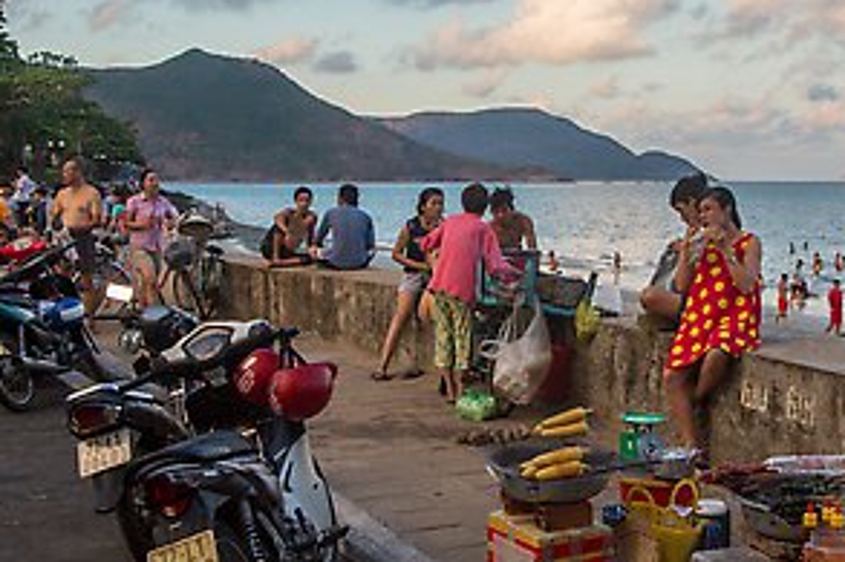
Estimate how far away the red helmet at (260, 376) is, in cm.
532.4
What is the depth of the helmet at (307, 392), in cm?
525.4
